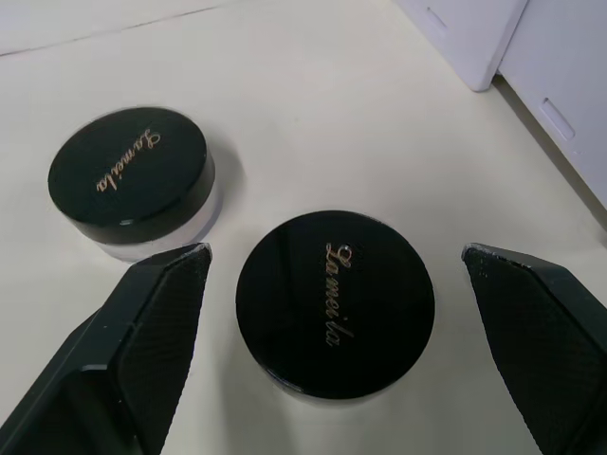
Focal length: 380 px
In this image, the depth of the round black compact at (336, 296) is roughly 9.6 centimeters.
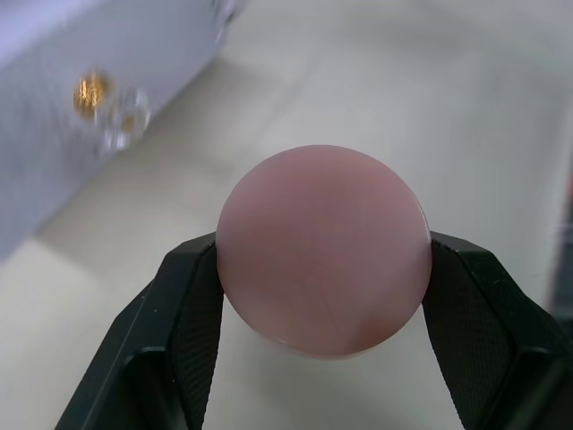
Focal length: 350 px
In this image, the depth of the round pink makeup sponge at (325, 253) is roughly 7.8 centimeters.
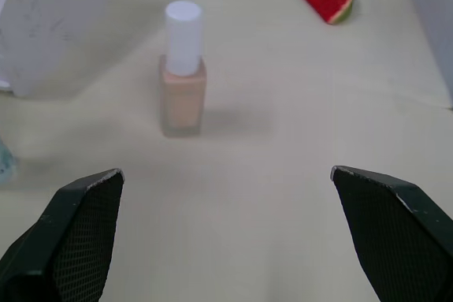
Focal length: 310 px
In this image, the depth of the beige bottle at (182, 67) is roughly 21.7 centimeters.
